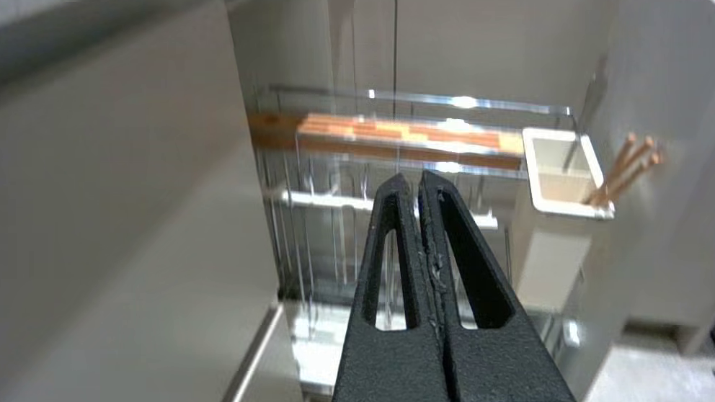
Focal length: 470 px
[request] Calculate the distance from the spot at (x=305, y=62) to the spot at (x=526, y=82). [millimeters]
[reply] Best guess: 328 mm.
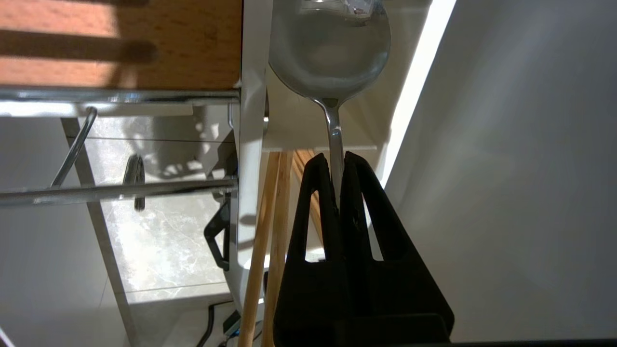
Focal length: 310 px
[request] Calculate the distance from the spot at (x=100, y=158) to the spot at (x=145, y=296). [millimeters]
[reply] Best guess: 558 mm.
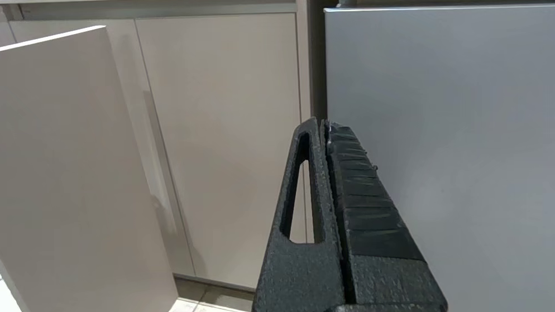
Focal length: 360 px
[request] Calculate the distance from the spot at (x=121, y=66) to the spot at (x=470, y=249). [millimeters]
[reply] Best guess: 725 mm.
